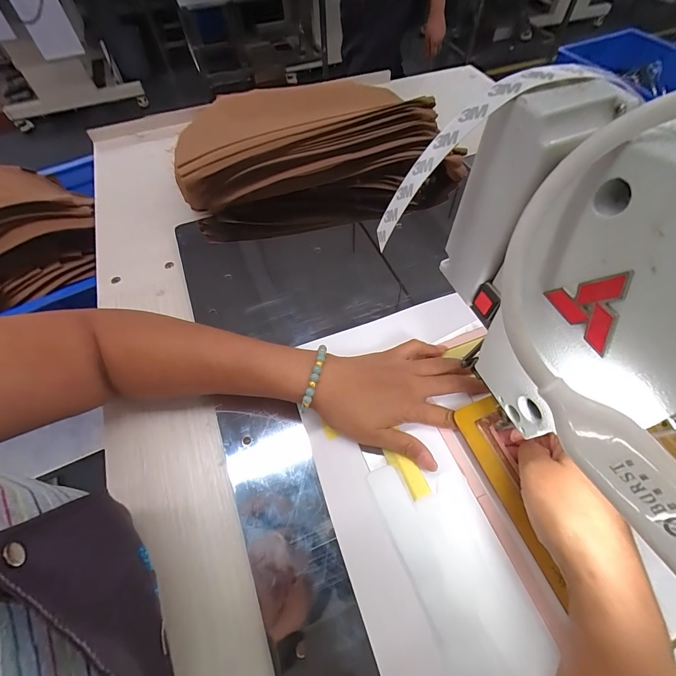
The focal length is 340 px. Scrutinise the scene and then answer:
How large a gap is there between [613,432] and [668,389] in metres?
0.025

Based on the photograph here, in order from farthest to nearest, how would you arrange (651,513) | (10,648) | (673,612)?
(673,612) → (10,648) → (651,513)

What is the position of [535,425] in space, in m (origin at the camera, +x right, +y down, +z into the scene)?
(0.130, 0.058, 0.222)

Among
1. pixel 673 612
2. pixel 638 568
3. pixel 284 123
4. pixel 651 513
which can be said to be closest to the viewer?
pixel 651 513

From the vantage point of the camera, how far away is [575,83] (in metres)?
0.156

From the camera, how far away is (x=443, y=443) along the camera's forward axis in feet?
1.045

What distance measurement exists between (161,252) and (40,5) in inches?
96.92

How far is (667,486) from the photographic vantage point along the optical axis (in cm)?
12.8

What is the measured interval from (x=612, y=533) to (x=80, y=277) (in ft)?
2.244

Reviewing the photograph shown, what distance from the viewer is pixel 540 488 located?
8.78 inches

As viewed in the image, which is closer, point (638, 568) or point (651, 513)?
point (651, 513)

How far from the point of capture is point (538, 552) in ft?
0.849

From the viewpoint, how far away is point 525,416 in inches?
8.91

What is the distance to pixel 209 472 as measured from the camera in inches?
12.52

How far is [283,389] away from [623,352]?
8.97 inches

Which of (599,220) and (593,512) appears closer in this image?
(599,220)

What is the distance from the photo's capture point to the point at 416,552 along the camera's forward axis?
0.891 feet

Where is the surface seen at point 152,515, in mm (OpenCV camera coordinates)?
(-168, 161, 307)

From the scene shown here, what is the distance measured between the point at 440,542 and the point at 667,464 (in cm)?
19.1

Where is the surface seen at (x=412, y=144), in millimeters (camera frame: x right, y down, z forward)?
(104, -271, 473)

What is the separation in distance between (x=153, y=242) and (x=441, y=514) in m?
0.492

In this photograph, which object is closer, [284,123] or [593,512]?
[593,512]

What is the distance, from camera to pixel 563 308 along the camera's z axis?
0.158 metres
